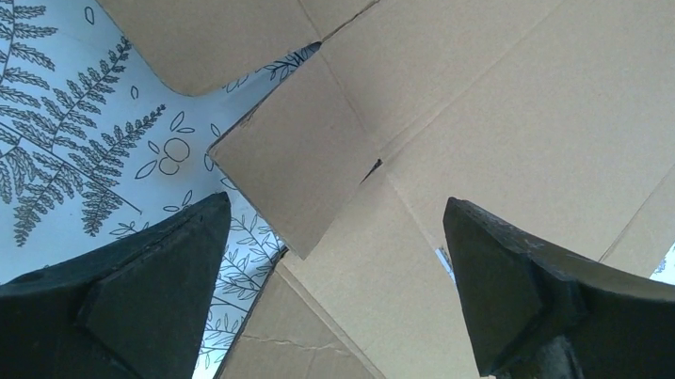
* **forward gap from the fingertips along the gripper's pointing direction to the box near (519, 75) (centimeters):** 8.6
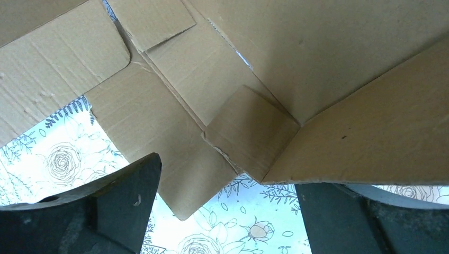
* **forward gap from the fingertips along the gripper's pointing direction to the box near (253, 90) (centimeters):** 5.6
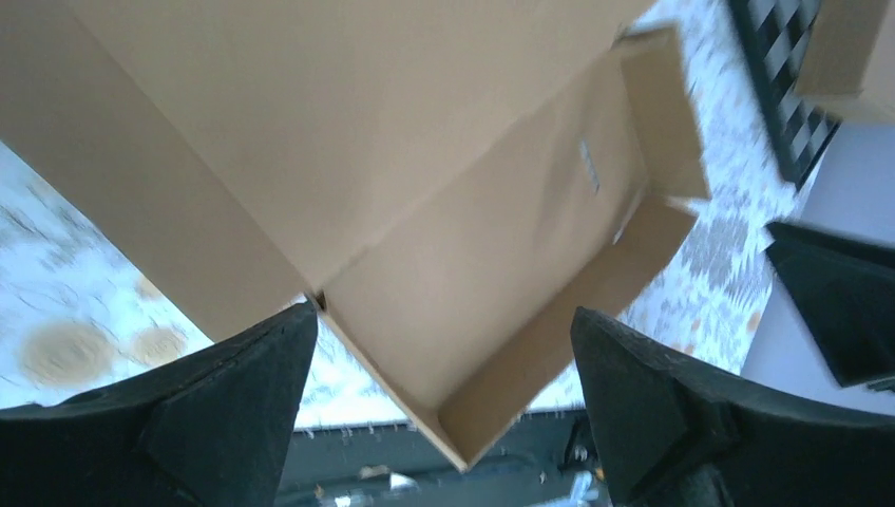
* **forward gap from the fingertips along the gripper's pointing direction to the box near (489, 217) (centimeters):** 17.6
